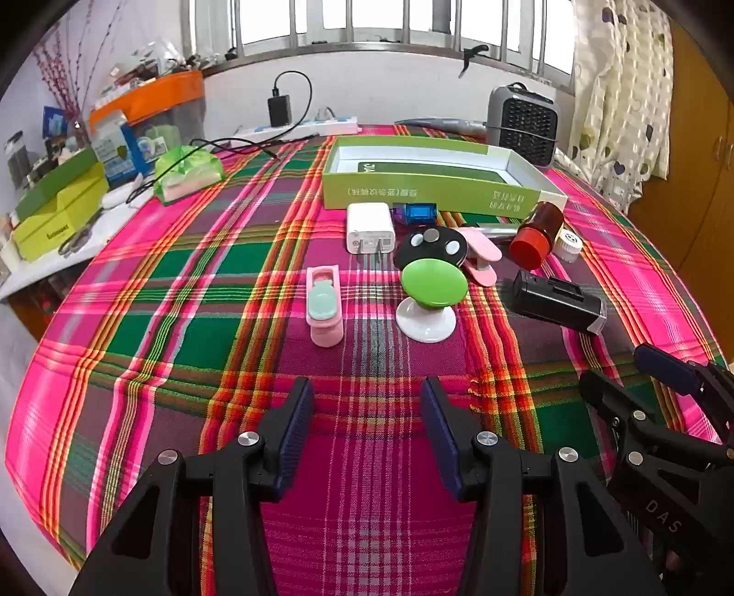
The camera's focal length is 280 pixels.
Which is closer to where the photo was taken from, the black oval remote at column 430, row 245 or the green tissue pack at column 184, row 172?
the black oval remote
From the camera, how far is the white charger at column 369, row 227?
about 18.3 cm
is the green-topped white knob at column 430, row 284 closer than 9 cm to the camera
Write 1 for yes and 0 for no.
0
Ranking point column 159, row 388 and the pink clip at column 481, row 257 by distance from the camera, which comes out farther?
the pink clip at column 481, row 257
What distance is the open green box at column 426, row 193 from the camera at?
about 22.3 cm
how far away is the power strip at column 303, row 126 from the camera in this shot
about 43.6 cm
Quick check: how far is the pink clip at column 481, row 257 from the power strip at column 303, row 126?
about 45.8 cm
